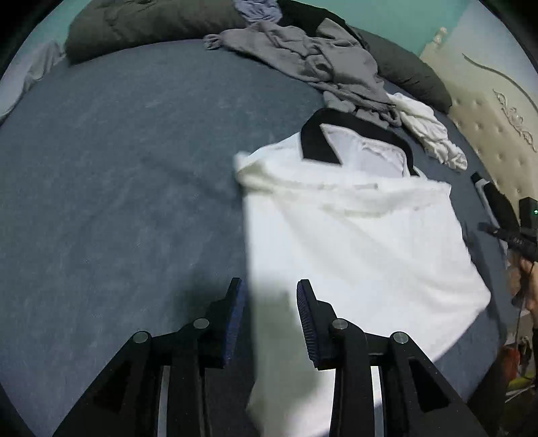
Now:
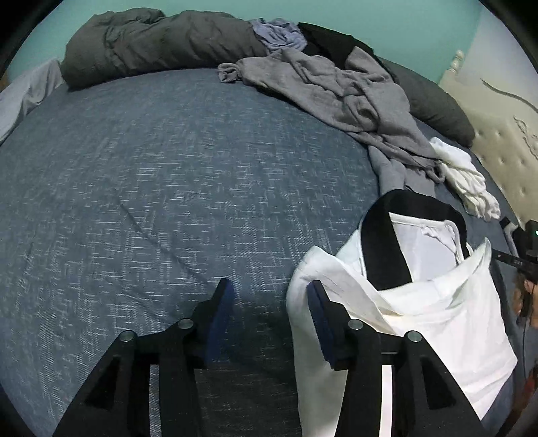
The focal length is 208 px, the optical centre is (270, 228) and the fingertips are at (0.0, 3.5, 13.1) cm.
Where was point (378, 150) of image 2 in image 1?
[331, 94]
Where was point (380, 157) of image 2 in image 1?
[331, 98]
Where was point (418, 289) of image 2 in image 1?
[349, 169]
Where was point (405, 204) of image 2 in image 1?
[338, 119]
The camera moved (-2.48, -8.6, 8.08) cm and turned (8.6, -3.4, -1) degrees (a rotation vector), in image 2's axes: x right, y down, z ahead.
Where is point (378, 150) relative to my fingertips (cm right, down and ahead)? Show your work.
In image 1: (331, 94)
Lens distortion: too large to triangulate
Depth: about 27.2 cm
Right of the camera: about 16.6 cm
Down from the camera: about -11.9 cm
From the fingertips = (right, down, depth) - fingertips = (16.6, -11.9, 27.2) - (0.0, 3.5, 13.1) = (16.6, -15.4, 14.1) cm
Between the fingers? no
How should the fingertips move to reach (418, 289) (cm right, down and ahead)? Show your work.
In image 1: (349, 169)
Lens distortion: too large to triangulate
Depth: about 14.9 cm
Right of the camera: about 13.6 cm
Down from the camera: about 5.6 cm
From the fingertips = (right, down, depth) - fingertips = (13.6, 5.6, 14.9) - (0.0, 3.5, 13.1) = (13.6, 2.1, 1.8) cm
Between the fingers? no
